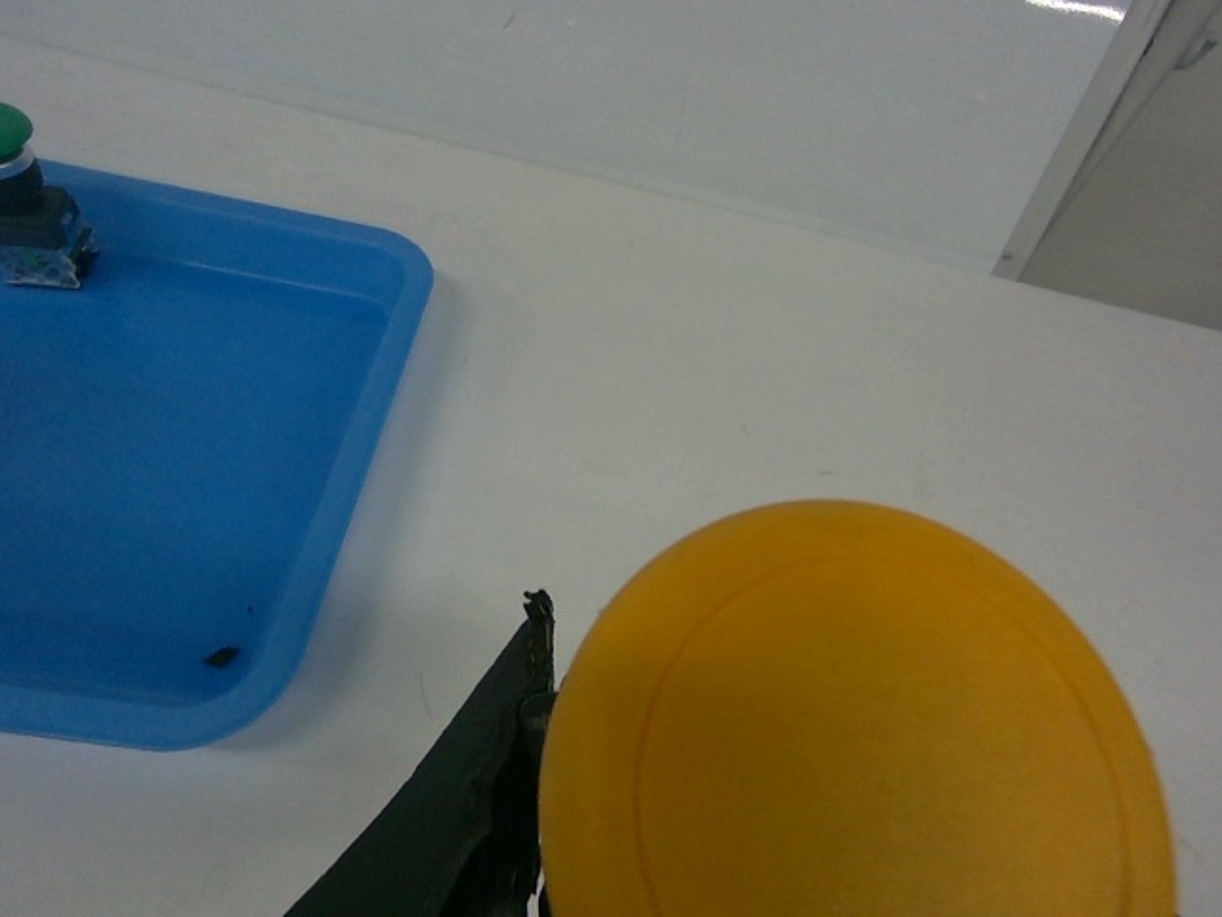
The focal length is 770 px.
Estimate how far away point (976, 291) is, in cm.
49.8
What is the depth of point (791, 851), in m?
0.061
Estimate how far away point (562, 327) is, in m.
0.406
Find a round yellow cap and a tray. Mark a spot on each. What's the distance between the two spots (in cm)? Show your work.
Round yellow cap: at (829, 711), depth ≈ 6.4 cm
Tray: at (197, 400), depth ≈ 33.8 cm
Gap in the image plane ≈ 21.1 cm
Depth gap = 33.8 - 6.4 = 27.4 cm
Straight-line distance = √(gap in the image plane² + depth gap²) = √(21.1² + 27.4²) = 34.6 cm
